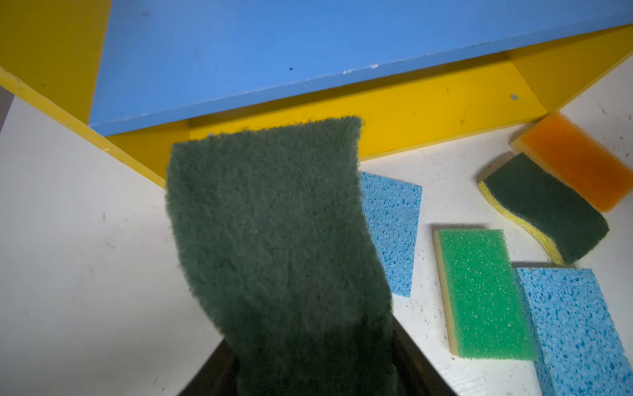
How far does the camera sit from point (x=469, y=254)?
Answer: 23.5 cm.
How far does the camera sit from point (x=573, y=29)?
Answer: 18.1 cm.
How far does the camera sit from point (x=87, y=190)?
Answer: 30.2 cm.
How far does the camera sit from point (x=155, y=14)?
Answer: 19.9 cm.
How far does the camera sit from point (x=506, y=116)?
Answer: 30.4 cm.
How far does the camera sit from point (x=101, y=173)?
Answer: 31.1 cm.
